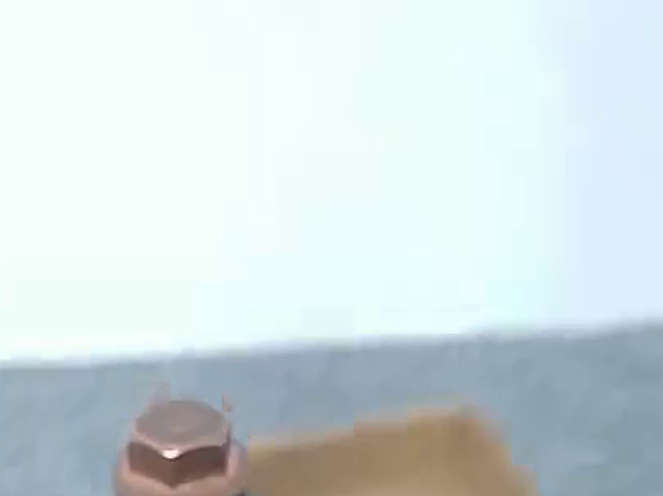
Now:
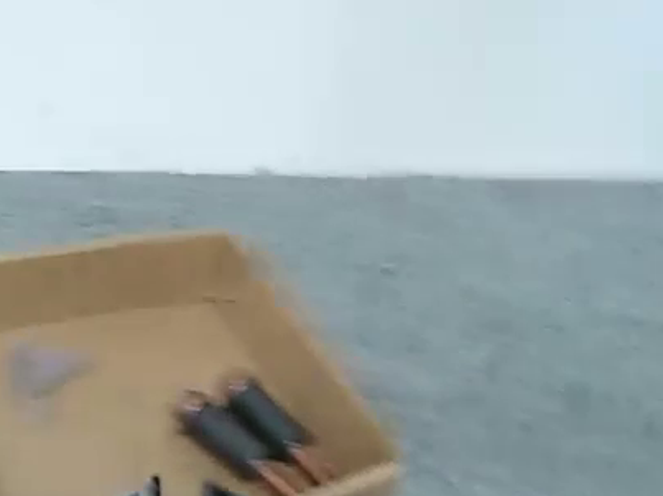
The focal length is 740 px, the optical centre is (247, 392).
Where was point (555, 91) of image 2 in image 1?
out of view
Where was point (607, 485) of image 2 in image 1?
out of view
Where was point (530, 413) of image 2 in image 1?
out of view
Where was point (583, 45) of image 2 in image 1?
out of view
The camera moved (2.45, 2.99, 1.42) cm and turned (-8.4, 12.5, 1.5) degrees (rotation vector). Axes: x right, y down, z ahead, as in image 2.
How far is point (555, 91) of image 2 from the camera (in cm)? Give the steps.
Same point in image 1: out of view, so can't triangulate
Estimated depth ≈ 48.1 cm
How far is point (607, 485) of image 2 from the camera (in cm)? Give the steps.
Same point in image 1: out of view, so can't triangulate
Estimated depth ≈ 30.3 cm
